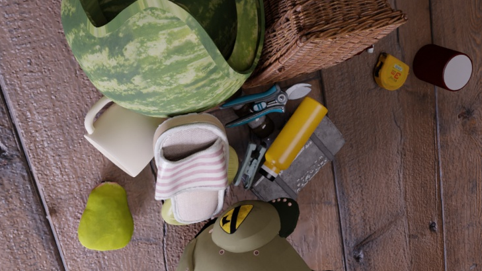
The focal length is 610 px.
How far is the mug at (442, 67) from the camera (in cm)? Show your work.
Edge pixels: (413, 58), (470, 77)
Real size ≈ 11.3 cm
Size in the image = √((470 - 413)² + (77 - 58)²) = 60 px
Depth = focal length × real size / size in the image = 610 × 11.3 / 60 = 114.9 cm
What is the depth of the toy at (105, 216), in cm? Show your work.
Edge pixels: (105, 182), (105, 251)
Real size ≈ 10.7 cm
Size in the image = 251 - 182 = 69 px
Depth = focal length × real size / size in the image = 610 × 10.7 / 69 = 94.6 cm
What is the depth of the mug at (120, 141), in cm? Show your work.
Edge pixels: (84, 124), (153, 149)
Real size ≈ 10.7 cm
Size in the image = √((153 - 84)² + (149 - 124)²) = 73 px
Depth = focal length × real size / size in the image = 610 × 10.7 / 73 = 89.4 cm
